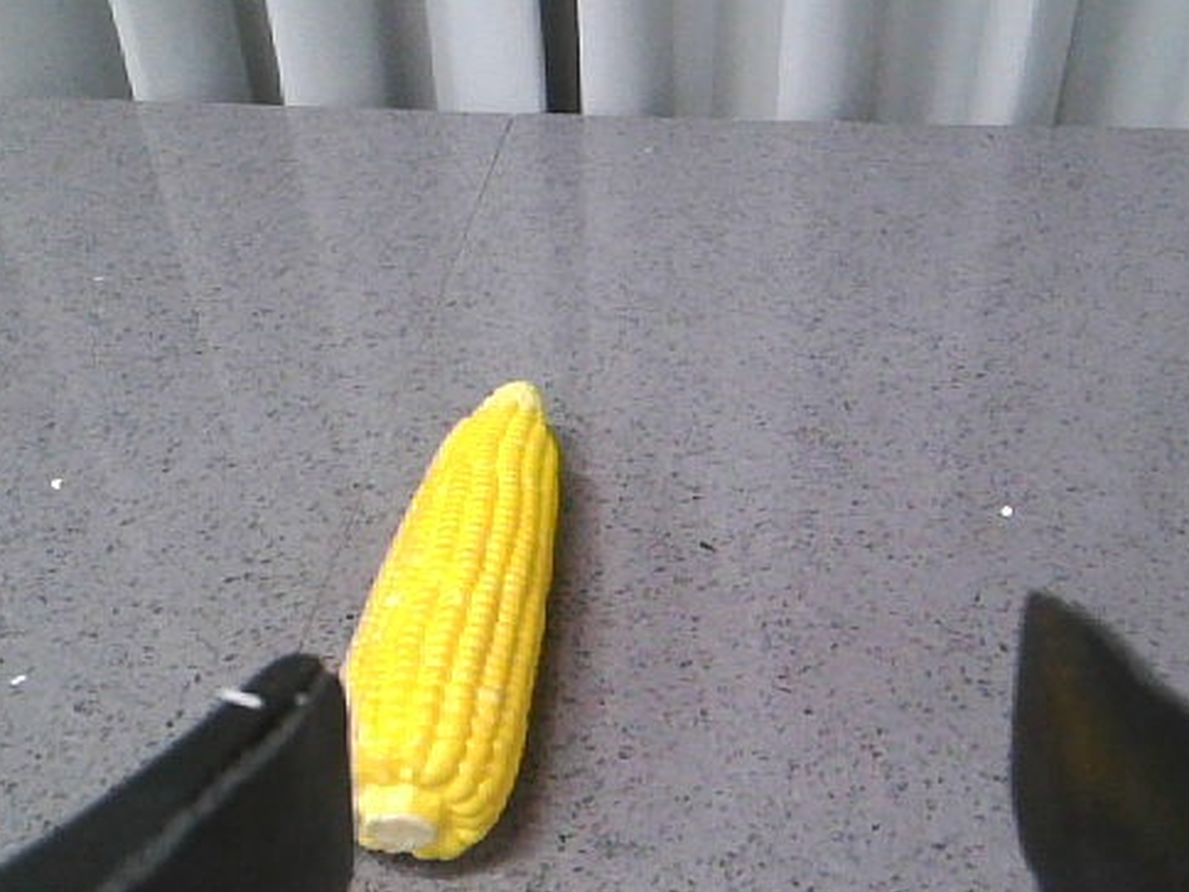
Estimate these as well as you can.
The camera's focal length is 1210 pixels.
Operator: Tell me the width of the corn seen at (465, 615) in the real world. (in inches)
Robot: Probably around 1.9 in.
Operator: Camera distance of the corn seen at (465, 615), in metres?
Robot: About 0.320 m from the camera.
